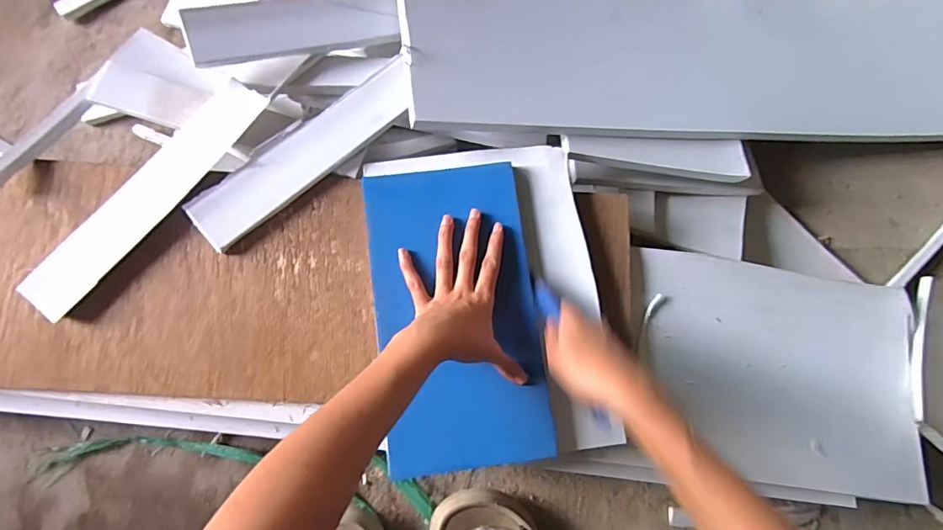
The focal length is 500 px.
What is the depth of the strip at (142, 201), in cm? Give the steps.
Edge pixels: (35, 309), (254, 91)
True size ≈ 30.4 cm
Size in pixels = √((254 - 35)² + (309 - 91)²) = 309 px
Depth = focal length · true size / size in pixels = 500 · 30.4 / 309 = 49.2 cm
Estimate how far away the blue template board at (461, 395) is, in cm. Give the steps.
Edge pixels: (445, 168), (473, 467)
True size ≈ 28.5 cm
Size in pixels = √((473 - 445)² + (467 - 168)²) = 300 px
Depth = focal length · true size / size in pixels = 500 · 28.5 / 300 = 47.5 cm
